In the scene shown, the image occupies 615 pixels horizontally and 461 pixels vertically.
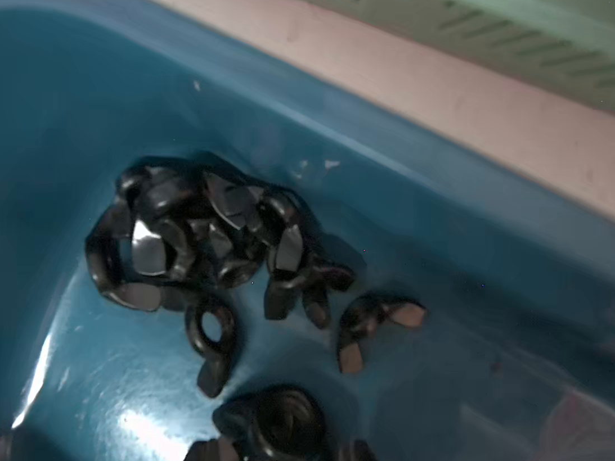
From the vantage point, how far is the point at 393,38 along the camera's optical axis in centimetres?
11.2

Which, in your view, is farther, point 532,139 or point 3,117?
point 532,139

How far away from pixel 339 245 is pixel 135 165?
6.1 cm

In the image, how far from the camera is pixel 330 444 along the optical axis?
0.352 ft

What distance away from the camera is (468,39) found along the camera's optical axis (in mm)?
102

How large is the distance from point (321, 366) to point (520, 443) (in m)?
0.055

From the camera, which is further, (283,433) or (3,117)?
(283,433)

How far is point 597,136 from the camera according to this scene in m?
0.103

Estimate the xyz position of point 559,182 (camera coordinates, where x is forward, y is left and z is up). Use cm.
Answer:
(10.3, -6.6, 1.1)

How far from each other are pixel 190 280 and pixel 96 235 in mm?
31

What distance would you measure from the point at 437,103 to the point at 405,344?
6.3 centimetres

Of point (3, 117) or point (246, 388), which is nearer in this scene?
point (3, 117)

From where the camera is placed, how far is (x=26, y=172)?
9.3 cm

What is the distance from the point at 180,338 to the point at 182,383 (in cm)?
1.3

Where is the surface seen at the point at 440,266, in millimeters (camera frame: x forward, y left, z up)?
(96, -33, -9)

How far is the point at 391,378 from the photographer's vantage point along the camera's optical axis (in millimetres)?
106

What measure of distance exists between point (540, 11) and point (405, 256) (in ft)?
0.188

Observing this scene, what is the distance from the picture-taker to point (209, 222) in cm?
10.4

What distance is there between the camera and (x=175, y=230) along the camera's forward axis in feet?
0.332

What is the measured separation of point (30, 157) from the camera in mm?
91

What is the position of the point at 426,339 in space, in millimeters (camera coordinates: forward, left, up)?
(105, -32, -28)
